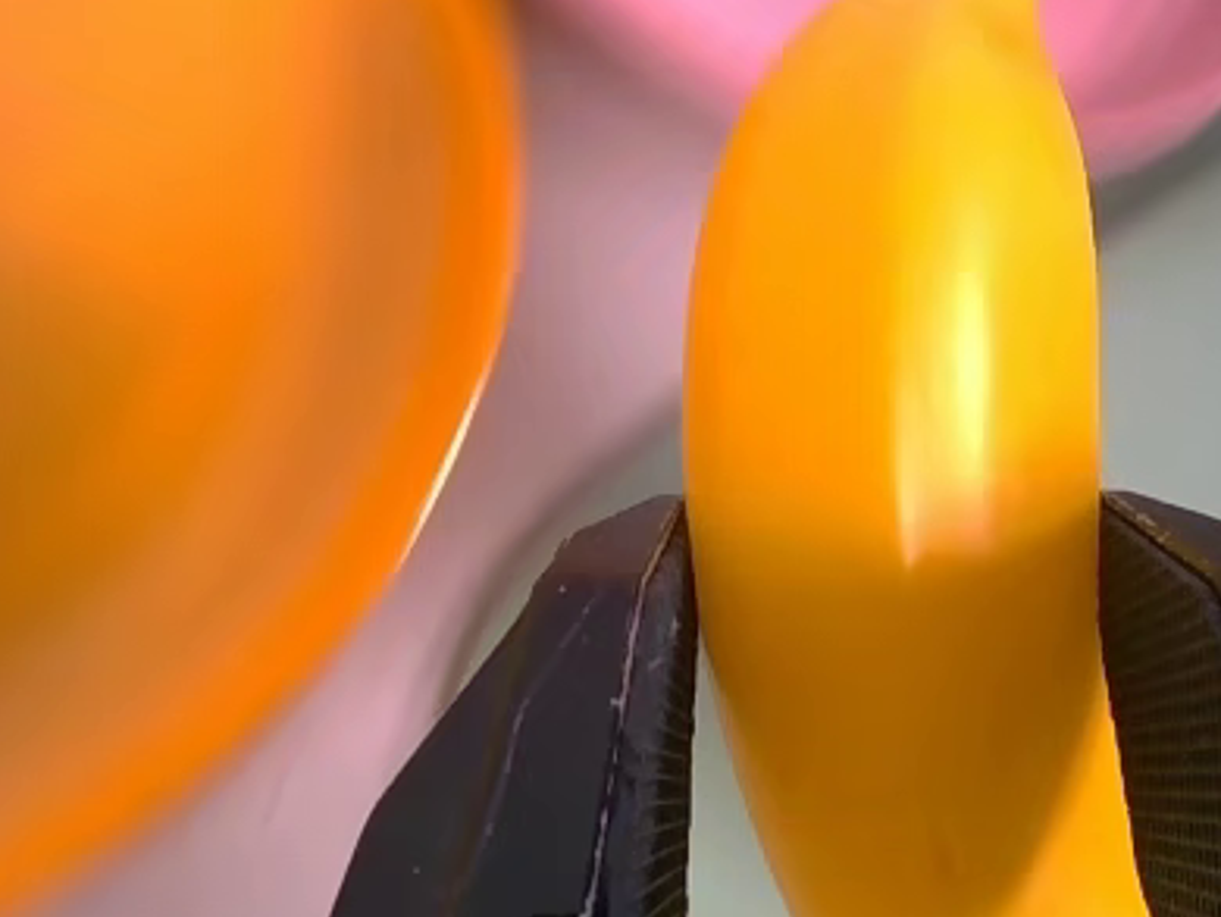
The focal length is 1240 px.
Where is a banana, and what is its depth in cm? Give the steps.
Pixel: (890, 330)
Edges: (694, 538), (1096, 495)
Span in the image = √((1096 - 694)² + (538 - 495)²) = 404 px
True span ≈ 3.2 cm
Depth = focal length × true span / span in the image = 1240 × 3.2 / 404 = 9.8 cm
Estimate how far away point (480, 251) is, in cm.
16.2
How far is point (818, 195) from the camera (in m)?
0.096
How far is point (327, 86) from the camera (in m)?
0.169
